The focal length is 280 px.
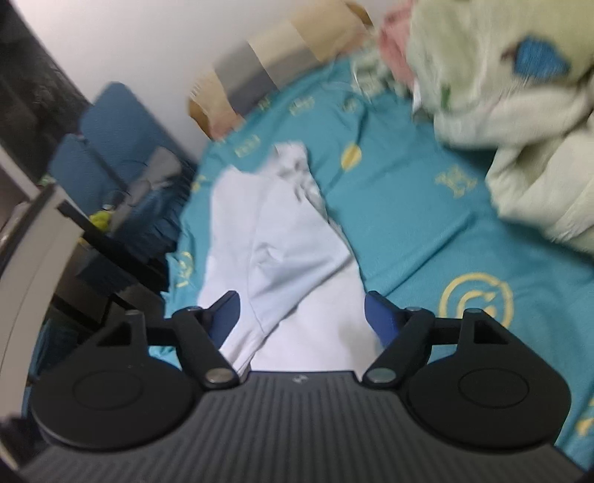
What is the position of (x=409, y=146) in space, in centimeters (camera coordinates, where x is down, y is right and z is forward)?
(-13.5, 17.2, 40.6)

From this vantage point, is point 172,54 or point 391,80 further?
point 172,54

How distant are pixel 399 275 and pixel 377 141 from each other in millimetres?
271

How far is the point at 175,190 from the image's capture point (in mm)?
1011

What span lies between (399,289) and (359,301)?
0.146 feet

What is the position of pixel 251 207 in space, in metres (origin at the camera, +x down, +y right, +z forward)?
(-0.034, -0.072, 0.391)

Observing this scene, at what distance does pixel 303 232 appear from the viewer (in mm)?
345

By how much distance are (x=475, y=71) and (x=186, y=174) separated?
3.692ft

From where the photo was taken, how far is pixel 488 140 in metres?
0.220

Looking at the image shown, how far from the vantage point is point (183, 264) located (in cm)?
48.8

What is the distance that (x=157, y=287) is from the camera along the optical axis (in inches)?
35.62

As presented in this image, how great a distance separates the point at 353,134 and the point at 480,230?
29.4cm

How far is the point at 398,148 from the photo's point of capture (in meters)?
0.412

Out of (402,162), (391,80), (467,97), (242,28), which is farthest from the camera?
(242,28)

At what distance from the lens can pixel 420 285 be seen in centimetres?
25.4

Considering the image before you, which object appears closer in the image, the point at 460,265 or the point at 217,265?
the point at 460,265

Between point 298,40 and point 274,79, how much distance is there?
180mm

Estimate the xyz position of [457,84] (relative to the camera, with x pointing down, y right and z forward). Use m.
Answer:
(-0.170, 0.181, 0.251)

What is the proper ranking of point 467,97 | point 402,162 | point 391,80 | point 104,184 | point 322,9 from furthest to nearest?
1. point 104,184
2. point 322,9
3. point 391,80
4. point 402,162
5. point 467,97

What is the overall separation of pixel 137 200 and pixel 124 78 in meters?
0.624

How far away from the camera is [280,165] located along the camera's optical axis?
47.9 cm

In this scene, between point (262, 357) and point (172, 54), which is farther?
point (172, 54)

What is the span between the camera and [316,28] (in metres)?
0.793
